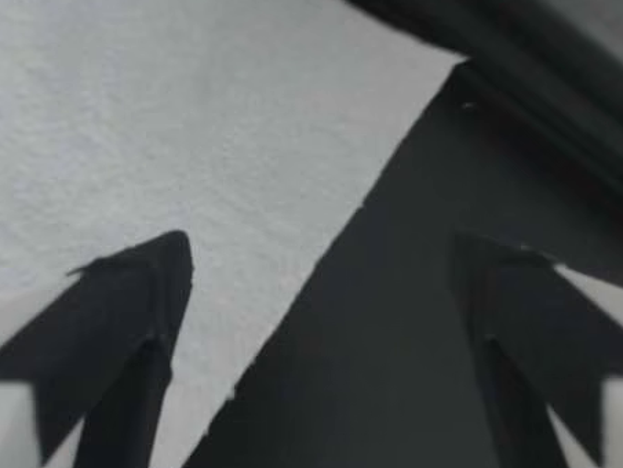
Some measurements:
1. Please report the distance between the lens and the sheet located at (90,95). (Unit: millimeters)
about 229 millimeters
2. Check whether the distance from the camera to the spot at pixel (141,135) exceeds 440 millimeters.
no
3. Please determine how far apart the spot at pixel (461,424) and the sheet located at (90,95) are. (Unit: millimeters)
about 135 millimeters
4. The spot at pixel (461,424) — depth? (Unit: millimeters)
about 246 millimeters
5. How much is the distance from the spot at pixel (141,135) to the spot at pixel (438,282)? (Unit: millimeters)
about 92 millimeters
